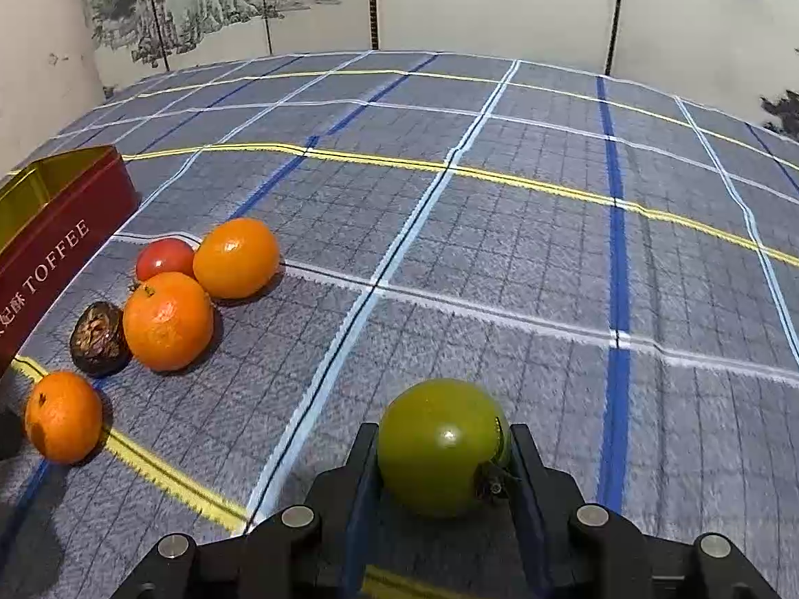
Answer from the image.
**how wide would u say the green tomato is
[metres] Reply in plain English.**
Around 0.031 m, I'd say.

